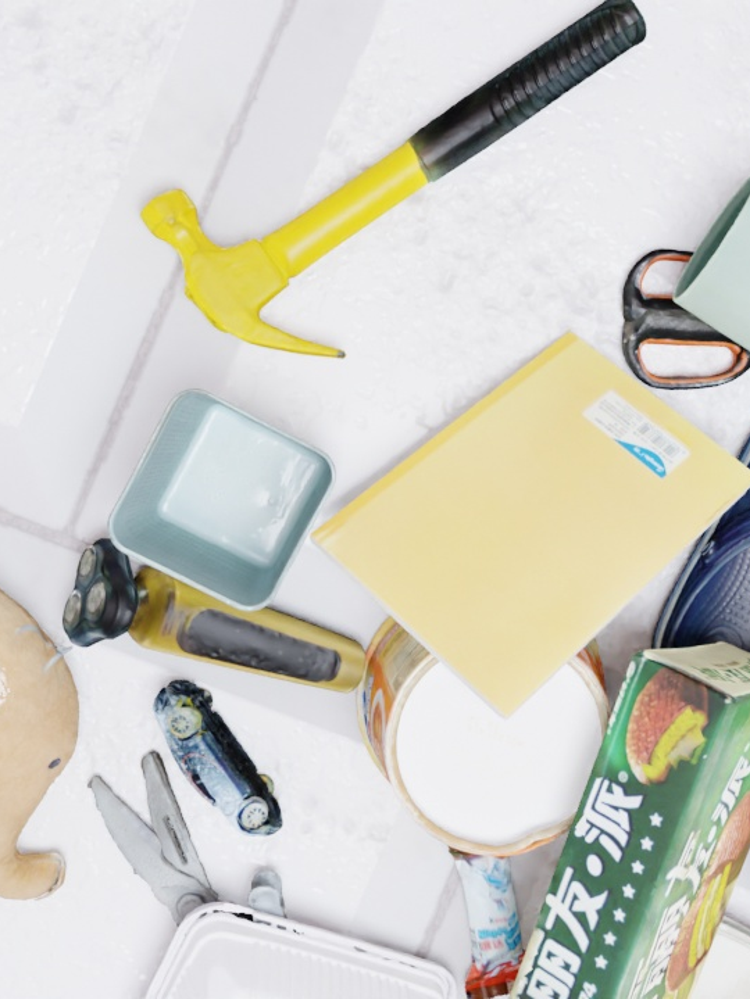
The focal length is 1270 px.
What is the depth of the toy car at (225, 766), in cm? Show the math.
Edge pixels: (166, 685), (268, 835)
True span ≈ 10.3 cm
Span in pixels = √((268 - 166)² + (835 - 685)²) = 181 px
Depth = focal length × true span / span in pixels = 1270 × 10.3 / 181 = 72.3 cm
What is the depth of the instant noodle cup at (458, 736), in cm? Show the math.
Edge pixels: (360, 709), (609, 709)
True span ≈ 13.9 cm
Span in pixels = 609 - 360 = 249 px
Depth = focal length × true span / span in pixels = 1270 × 13.9 / 249 = 70.9 cm
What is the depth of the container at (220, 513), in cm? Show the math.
Edge pixels: (141, 460), (301, 543)
True span ≈ 9.7 cm
Span in pixels = √((301 - 141)² + (543 - 460)²) = 180 px
Depth = focal length × true span / span in pixels = 1270 × 9.7 / 180 = 68.4 cm
